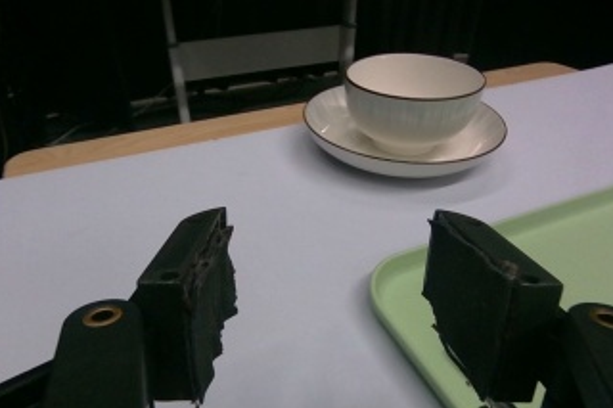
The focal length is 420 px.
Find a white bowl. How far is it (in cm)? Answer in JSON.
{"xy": [408, 87], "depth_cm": 39.1}
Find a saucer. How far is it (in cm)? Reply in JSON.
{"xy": [405, 165], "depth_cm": 31.7}
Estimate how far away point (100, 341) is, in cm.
6.4
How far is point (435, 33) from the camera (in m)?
2.367
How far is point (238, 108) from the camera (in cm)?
202.9
